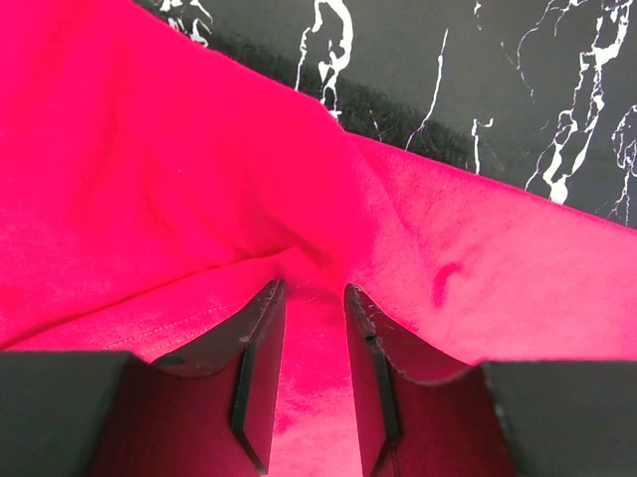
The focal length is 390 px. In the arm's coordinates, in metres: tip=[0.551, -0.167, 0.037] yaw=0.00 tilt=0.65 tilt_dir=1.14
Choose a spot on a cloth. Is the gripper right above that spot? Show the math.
Cloth: at (173, 181)
Where the gripper would land: (311, 287)
Offset right in the image: about -0.048 m
Offset up in the image: about 0.041 m
Image right, in the arm's axes = (cos(yaw), sin(yaw)) = (cos(0.00), sin(0.00)) = (1.000, 0.000)
Image up, in the arm's axes = (-sin(yaw), cos(yaw)) = (0.000, 1.000)
Move = offset right * image right + offset up * image up = -0.048 * (1.000, 0.000) + 0.041 * (0.000, 1.000) = (-0.048, 0.041) m
New position = tip + move = (0.551, -0.167) + (-0.048, 0.041) = (0.503, -0.126) m
Distance to move = sqrt((-0.048)^2 + 0.041^2) = 0.063 m
Lined up (within 0.02 m)? 0.063 >= 0.02, so no
